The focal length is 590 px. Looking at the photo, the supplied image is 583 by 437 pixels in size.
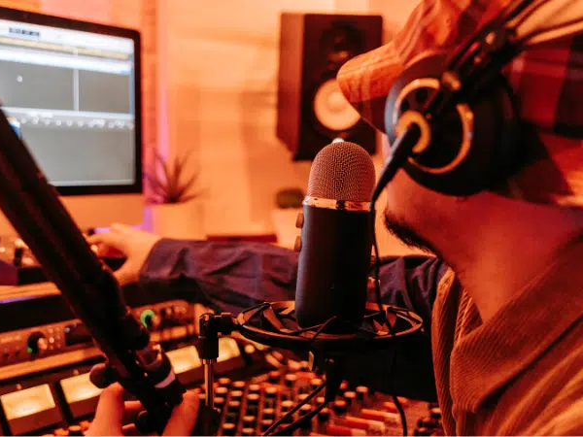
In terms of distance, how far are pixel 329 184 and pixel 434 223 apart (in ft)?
0.44

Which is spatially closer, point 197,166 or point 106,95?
point 106,95

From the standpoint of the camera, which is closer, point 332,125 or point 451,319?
point 451,319

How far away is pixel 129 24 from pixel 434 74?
1.41 m

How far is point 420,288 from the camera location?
102 cm

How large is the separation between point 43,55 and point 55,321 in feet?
1.73

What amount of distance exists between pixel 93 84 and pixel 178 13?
2.06ft

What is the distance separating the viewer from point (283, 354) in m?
1.14

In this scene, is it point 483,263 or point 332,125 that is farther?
point 332,125

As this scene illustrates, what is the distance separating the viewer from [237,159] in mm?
1941

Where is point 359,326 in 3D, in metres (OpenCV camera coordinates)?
(0.07, 0.11, 0.61)

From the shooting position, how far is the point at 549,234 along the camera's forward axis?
0.58 metres

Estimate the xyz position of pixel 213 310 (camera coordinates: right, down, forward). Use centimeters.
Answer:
(-15, 17, 111)

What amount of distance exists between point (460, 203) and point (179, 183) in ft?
4.05

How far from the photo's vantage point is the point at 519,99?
1.68 feet

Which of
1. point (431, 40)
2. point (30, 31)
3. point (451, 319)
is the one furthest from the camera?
point (30, 31)

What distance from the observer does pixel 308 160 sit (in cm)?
187

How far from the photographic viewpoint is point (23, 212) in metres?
0.35

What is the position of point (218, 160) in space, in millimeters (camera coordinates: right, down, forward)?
(-240, -189, 1902)

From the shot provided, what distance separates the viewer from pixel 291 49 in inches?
69.7

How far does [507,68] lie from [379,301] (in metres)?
0.32

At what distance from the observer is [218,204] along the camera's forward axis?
1920 mm

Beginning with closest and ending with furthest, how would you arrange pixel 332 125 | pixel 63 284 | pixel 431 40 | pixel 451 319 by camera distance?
pixel 63 284 < pixel 431 40 < pixel 451 319 < pixel 332 125
